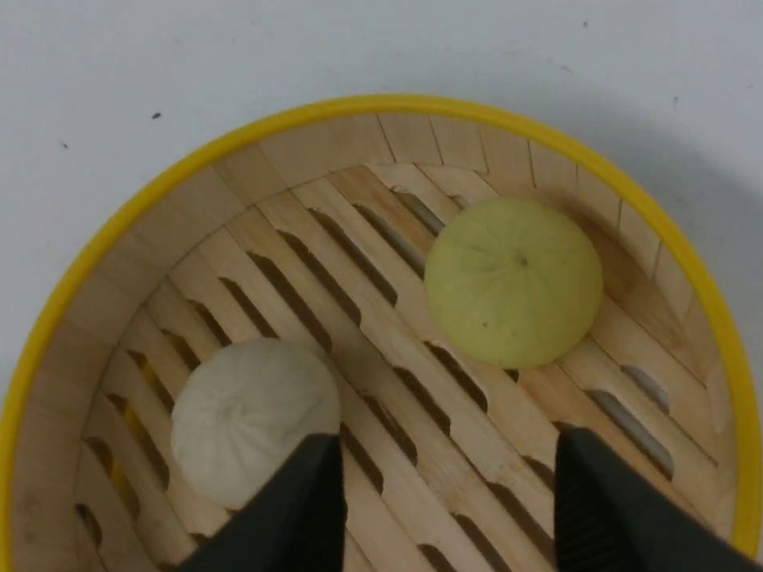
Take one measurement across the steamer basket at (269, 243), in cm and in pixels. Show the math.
True size ~ 22.2 cm
Edges: (31, 334), (736, 334)
Apparent size = 736 - 31 = 705 px
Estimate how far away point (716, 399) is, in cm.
21.1
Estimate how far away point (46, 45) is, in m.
0.393
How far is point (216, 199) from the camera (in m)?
0.274
